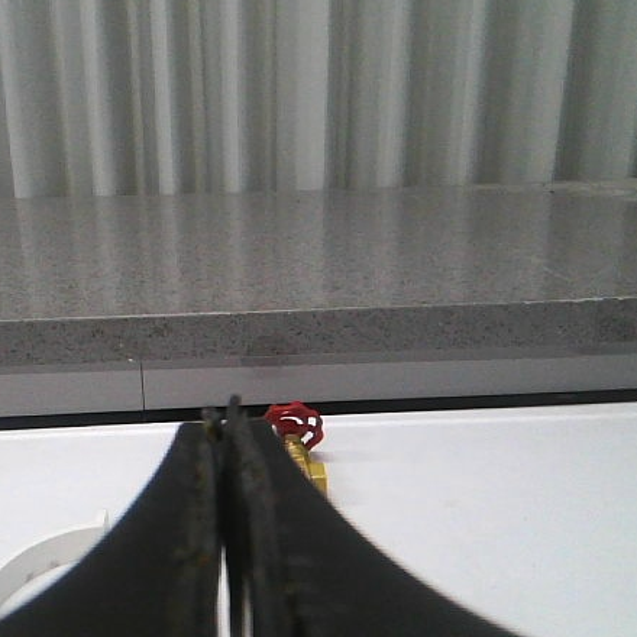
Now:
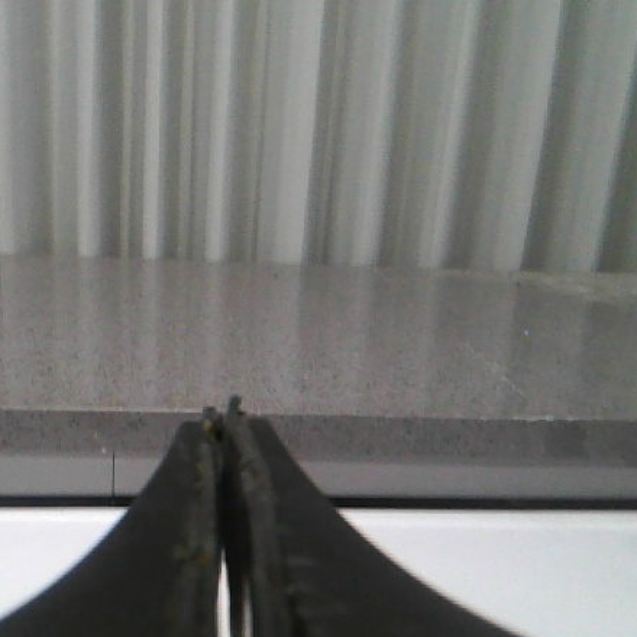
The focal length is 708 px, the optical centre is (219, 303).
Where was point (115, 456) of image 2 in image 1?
[142, 367]
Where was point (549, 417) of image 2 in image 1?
[597, 298]
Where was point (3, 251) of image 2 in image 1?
[19, 196]
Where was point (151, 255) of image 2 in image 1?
[168, 191]
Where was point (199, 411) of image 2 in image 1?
[226, 313]
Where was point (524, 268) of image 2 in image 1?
[558, 178]
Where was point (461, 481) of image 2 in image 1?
[505, 373]
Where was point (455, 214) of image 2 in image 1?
[483, 126]
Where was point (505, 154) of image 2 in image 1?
[534, 56]
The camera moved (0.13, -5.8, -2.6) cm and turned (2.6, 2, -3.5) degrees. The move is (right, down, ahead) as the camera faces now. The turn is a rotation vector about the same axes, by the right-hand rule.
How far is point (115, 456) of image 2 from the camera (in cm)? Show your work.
In image 1: (142, 367)
Lens distortion: small
With the camera's turn undone = (142, 367) rotated by (-2.6, -2, 3.5) degrees = (112, 394)
Disparity in y = 394 - 456 = -62 px
Pixels from centre = 394 - 303 = 91 px
Depth = (focal length * move down - pixels from centre * move ahead) / disparity = (708 * (-5.8) - 91 * (-2.6)) / (-62) = (-4106.4 - (-236.6)) / (-62) = -3869.8 / (-62) = 62.4 cm
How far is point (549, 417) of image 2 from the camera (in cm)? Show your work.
In image 1: (597, 298)
Lens distortion: small
With the camera's turn undone = (597, 298) rotated by (-2.6, -2, 3.5) degrees = (565, 352)
Disparity in y = 352 - 417 = -65 px
Pixels from centre = 352 - 303 = 49 px
Depth = (focal length * move down - pixels from centre * move ahead) / disparity = (708 * (-5.8) - 49 * (-2.6)) / (-65) = (-4106.4 - (-127.4)) / (-65) = -3979 / (-65) = 61.2 cm
